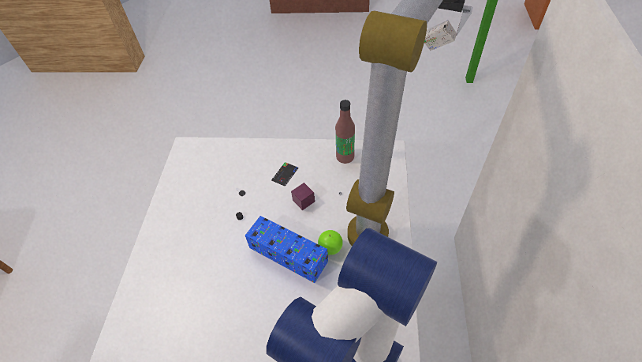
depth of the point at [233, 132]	2.38 metres.
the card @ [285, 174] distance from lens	1.34 metres.
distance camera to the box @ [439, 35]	1.19 metres.
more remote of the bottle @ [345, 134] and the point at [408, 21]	The bottle @ [345, 134].
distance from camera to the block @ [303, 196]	1.22 metres.
